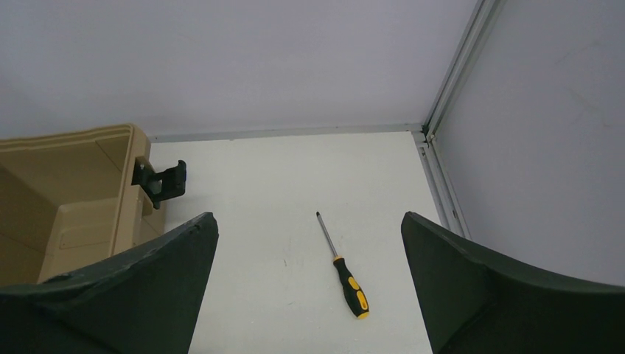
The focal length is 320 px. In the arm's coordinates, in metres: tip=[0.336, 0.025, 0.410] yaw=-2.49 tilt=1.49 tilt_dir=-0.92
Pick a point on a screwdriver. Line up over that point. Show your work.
Screwdriver: pixel (352, 291)
Where the gripper would land: (312, 340)
Gap right in the picture ≈ 0.061 m
Gap up in the picture ≈ 0.064 m
Picture right, in the arm's axes = (cos(yaw), sin(yaw)) = (cos(-2.49), sin(-2.49)) = (-0.795, -0.606)
Picture up, in the arm's axes = (-sin(yaw), cos(yaw)) = (0.606, -0.795)
Move = gap right × picture right + gap up × picture up = 0.061 × (-0.795, -0.606) + 0.064 × (0.606, -0.795) = (-0.010, -0.088) m
New position = tip + move = (0.336, 0.025) + (-0.010, -0.088) = (0.326, -0.063) m
Length of the move = √((-0.010)² + (-0.088)²) = 0.089 m
Lined up already (within 0.02 m)? 0.089 ≥ 0.02, so no
